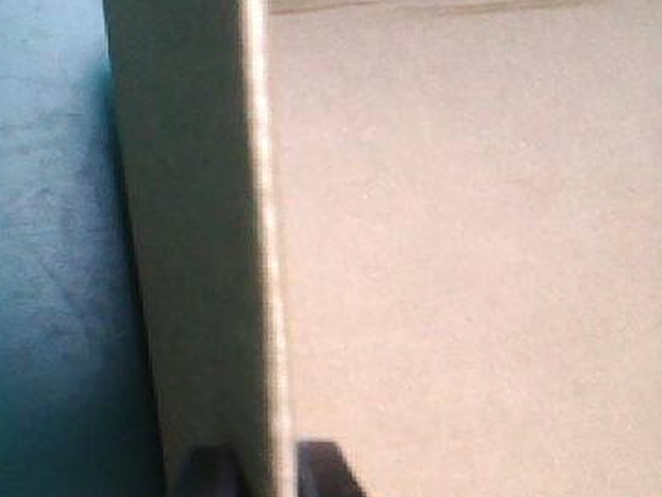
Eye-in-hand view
[INFO] the point at 545,391 distance to camera: 9.7 in.
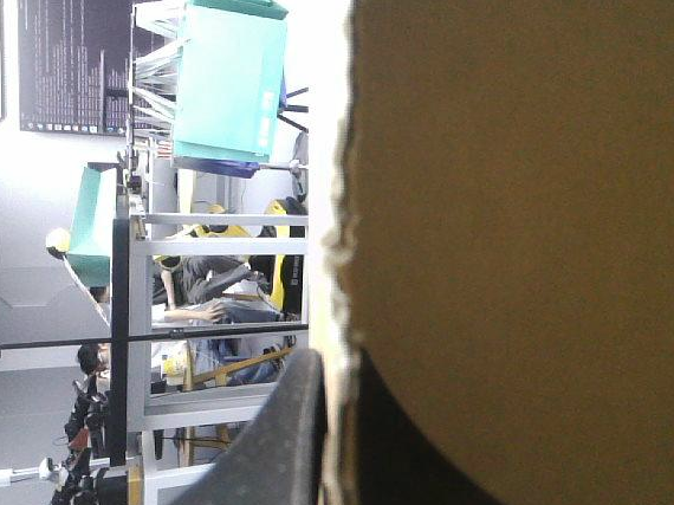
[INFO] the point at 148,476 distance to camera: 94.8 in.
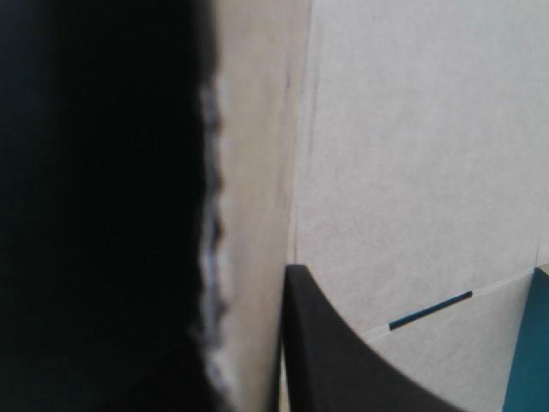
[INFO] the point at 390,87 distance to camera: 6.3 in.
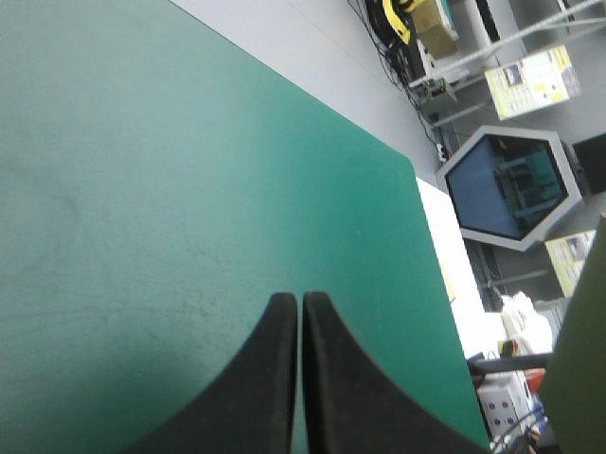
[INFO] the point at 315,30 distance to camera: 110.7 in.
